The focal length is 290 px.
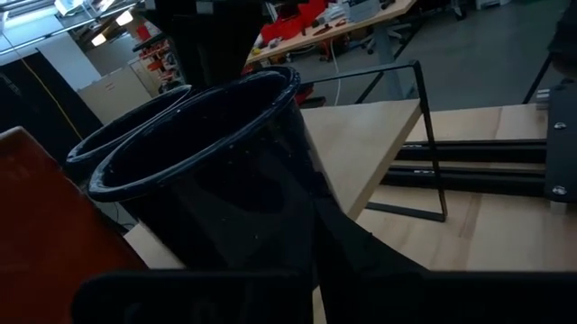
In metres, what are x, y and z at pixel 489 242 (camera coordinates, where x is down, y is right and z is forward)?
(0.071, 0.181, 0.263)

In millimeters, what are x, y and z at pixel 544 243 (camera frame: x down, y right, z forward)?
(66, 214, 243)

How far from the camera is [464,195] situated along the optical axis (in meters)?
0.315

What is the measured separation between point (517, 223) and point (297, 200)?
0.260m

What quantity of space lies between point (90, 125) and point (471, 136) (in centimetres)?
401.5

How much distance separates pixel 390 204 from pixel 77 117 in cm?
391.9

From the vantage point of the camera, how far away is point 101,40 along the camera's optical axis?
10.972 ft

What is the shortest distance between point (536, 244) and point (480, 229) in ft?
0.140

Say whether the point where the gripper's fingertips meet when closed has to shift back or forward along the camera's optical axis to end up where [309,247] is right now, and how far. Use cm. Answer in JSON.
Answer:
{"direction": "back", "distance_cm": 4.1}

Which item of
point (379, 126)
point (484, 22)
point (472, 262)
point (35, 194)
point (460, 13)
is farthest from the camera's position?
point (460, 13)

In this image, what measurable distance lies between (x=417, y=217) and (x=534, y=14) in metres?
2.873

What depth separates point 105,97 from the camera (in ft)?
11.996

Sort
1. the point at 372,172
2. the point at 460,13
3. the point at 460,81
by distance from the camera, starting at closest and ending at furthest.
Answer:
the point at 372,172
the point at 460,81
the point at 460,13

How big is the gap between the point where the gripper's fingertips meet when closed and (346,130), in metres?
0.146

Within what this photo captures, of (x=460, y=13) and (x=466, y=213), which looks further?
(x=460, y=13)

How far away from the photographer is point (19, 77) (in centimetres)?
282.7

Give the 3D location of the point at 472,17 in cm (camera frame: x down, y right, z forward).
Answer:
(-140.1, 173.1, 274.3)

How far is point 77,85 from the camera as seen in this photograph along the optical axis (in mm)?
3287

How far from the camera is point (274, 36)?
6.890 feet

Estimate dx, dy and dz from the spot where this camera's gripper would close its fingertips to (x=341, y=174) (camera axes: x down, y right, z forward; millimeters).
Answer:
(-13, 24, 87)

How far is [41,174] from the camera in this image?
8.3cm

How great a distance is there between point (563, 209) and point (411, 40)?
123.71 inches

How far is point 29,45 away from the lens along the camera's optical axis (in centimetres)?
297.9

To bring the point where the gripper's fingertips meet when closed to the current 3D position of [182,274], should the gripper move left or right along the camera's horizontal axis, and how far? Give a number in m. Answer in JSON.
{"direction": "left", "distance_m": 0.023}

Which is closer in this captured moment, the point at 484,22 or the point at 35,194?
the point at 35,194

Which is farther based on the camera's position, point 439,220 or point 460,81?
point 460,81

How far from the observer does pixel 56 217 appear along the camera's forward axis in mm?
84
